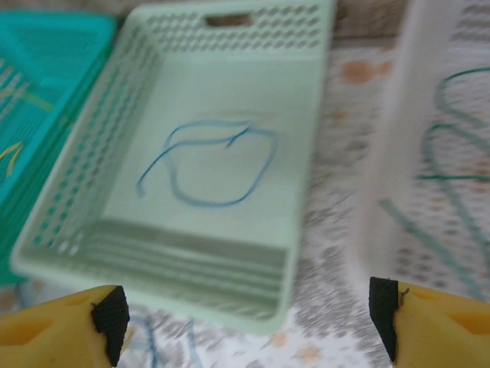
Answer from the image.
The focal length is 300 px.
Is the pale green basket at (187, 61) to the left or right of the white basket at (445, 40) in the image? left
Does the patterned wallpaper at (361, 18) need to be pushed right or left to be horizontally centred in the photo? left
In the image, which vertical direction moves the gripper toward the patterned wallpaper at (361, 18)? up
